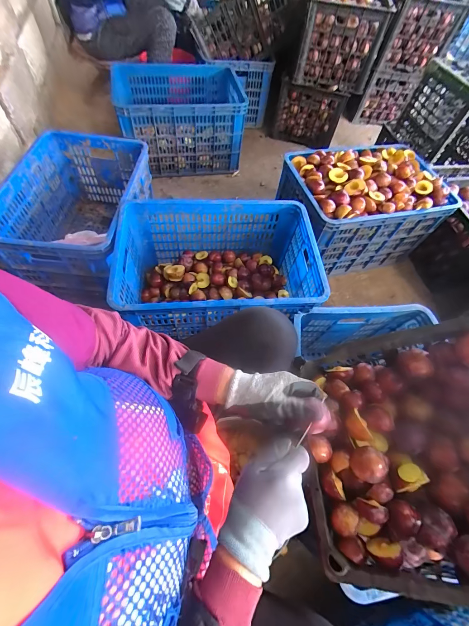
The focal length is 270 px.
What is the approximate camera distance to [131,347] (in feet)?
1.21

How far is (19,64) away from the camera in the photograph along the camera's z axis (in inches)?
39.43

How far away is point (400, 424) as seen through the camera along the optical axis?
1.605ft

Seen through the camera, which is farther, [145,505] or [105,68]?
[105,68]

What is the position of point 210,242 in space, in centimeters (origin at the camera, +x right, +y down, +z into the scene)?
(-8.5, -24.7, 95.7)

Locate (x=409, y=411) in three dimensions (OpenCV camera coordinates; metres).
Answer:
(0.313, 0.178, 0.492)

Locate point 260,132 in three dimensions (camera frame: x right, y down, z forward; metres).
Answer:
(0.119, -0.836, 1.273)

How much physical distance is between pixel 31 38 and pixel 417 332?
1.73 metres

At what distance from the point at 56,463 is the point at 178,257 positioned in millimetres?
871

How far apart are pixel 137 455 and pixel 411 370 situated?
488 mm

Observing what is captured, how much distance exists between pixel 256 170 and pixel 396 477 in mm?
1397

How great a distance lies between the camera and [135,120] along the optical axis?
3.403 feet

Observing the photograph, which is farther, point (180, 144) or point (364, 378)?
point (180, 144)

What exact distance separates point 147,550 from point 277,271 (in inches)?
34.95

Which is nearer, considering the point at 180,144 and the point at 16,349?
the point at 16,349

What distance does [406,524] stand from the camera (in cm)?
41.1

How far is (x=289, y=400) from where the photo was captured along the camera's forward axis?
0.35 meters

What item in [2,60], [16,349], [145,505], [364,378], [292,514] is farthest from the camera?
[2,60]

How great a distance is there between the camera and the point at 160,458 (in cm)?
26.9

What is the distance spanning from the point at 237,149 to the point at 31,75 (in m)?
0.87

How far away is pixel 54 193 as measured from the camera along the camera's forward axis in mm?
979

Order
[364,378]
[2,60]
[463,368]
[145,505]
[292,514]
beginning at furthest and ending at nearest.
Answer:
[2,60]
[364,378]
[463,368]
[292,514]
[145,505]

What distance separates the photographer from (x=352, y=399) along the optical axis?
1.703 feet
